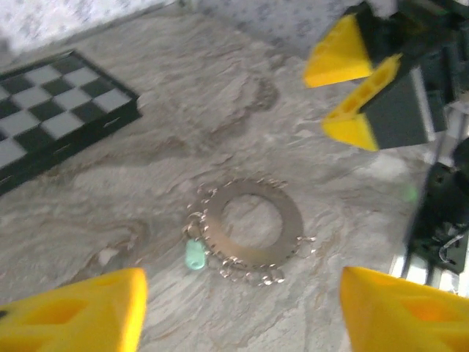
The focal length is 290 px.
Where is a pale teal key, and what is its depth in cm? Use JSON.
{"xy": [194, 247], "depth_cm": 33.9}
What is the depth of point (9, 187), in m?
0.358
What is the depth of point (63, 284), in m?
0.305
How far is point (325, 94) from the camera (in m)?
0.590
